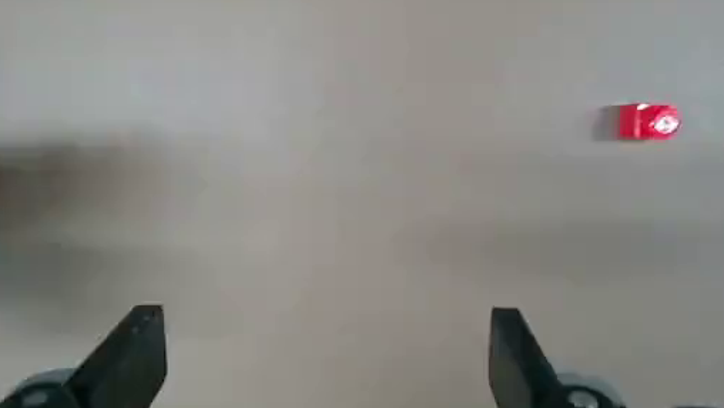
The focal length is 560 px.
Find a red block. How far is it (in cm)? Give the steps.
Position in the image: (649, 121)
Opposite edges: (649, 103), (649, 139)
Apparent size = 139 − 103 = 36 px
True size ≈ 3.2 cm
Depth = focal length × true size / apparent size = 560 × 3.2 / 36 = 49.8 cm
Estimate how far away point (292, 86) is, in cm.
54.5
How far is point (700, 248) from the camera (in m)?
0.53
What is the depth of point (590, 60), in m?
0.53
